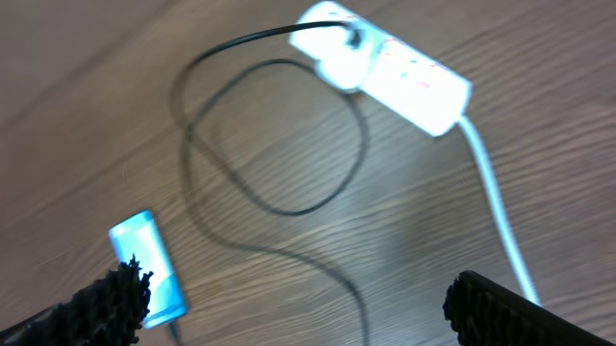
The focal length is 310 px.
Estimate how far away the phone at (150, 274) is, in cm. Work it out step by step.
Actual size ≈ 15.7 cm
Opposite edges: (128, 218), (168, 321)
Apparent size = √((168 − 128)² + (321 − 218)²) = 110 px
Depth = focal length × actual size / apparent size = 310 × 15.7 / 110 = 44.2 cm
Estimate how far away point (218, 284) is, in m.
0.421
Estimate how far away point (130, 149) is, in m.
0.462
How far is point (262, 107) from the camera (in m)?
0.404
